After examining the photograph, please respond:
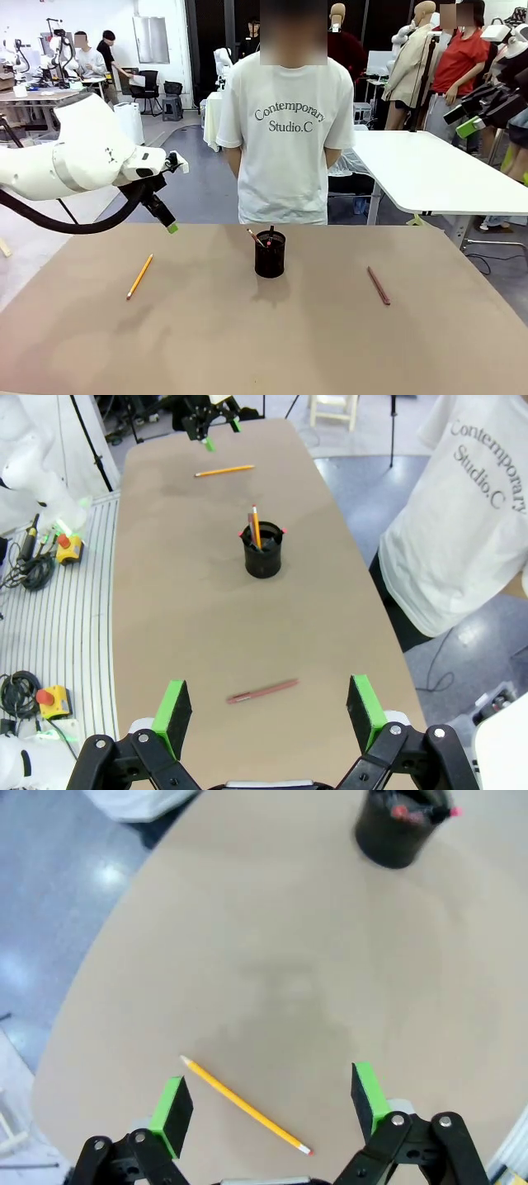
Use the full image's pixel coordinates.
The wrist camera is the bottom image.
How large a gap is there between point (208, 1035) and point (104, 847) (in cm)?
162.9

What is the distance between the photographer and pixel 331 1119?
0.31 m

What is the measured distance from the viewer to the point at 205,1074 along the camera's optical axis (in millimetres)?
316

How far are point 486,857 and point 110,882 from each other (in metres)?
1.62

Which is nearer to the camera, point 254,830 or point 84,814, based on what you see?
point 254,830

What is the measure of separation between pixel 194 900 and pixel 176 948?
60 millimetres

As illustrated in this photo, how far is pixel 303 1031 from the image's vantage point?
1.019 ft

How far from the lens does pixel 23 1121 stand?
1439 mm

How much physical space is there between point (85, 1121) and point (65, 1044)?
0.369 feet

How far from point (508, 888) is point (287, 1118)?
403mm

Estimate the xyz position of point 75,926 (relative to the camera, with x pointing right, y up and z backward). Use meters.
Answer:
(-1.066, 0.373, -1.403)

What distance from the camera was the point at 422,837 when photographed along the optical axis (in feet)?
0.75

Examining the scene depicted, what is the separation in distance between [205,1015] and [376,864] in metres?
0.26

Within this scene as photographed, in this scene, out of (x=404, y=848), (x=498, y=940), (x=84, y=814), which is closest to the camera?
(x=404, y=848)

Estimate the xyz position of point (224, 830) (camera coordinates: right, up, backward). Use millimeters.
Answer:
(-50, 199, -323)

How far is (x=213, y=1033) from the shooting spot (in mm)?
321

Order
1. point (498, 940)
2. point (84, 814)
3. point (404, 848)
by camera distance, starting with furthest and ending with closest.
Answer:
point (84, 814) > point (498, 940) > point (404, 848)

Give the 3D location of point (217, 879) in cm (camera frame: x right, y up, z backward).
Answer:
(-5.5, 13.0, -32.2)

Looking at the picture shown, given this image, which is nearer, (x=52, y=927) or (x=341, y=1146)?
(x=341, y=1146)

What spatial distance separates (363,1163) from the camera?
81 millimetres

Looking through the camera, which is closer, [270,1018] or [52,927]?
[270,1018]

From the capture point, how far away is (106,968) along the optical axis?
1.110ft

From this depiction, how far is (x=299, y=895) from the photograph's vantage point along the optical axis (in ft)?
1.02
